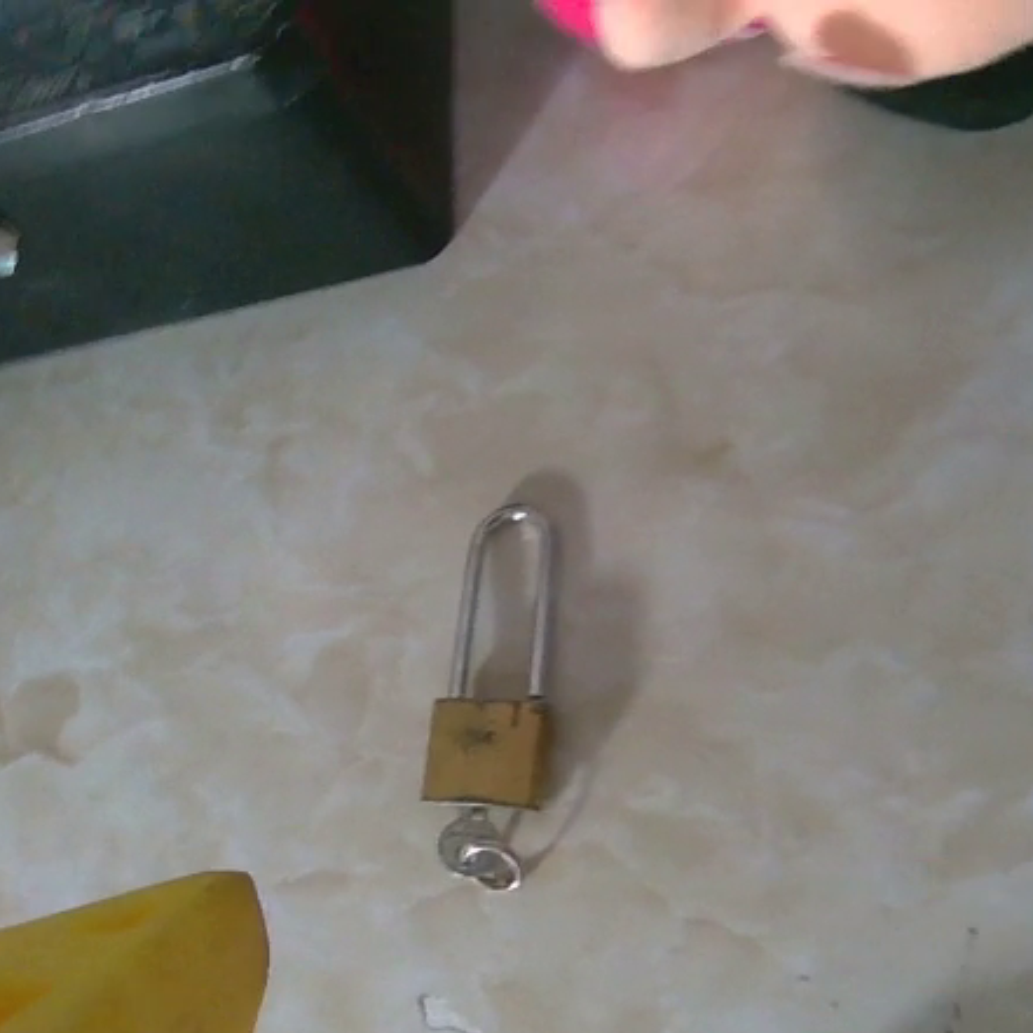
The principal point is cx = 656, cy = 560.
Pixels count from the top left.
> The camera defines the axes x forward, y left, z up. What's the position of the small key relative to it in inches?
(8.9, 1.7, -2.8)
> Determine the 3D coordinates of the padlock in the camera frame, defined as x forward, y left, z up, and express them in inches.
(8.7, 1.6, -1.8)
